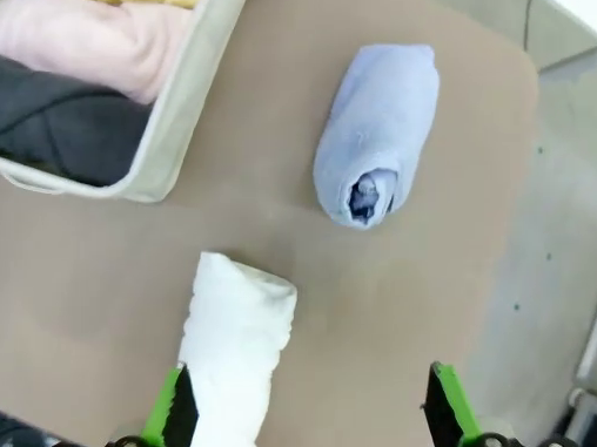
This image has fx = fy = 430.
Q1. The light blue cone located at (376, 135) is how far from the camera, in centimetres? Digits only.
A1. 26.9

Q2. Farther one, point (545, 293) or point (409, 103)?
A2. point (545, 293)

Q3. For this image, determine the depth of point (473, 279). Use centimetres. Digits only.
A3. 43.9

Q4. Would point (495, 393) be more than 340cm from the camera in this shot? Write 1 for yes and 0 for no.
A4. 0

